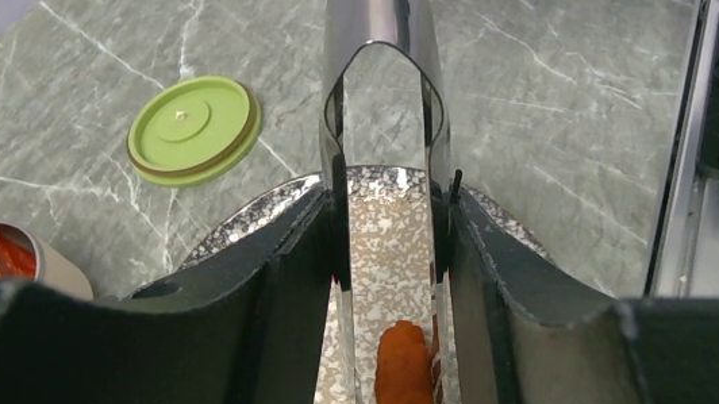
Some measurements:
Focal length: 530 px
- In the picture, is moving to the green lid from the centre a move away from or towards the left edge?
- Towards
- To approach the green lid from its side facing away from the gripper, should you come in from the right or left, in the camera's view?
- Left
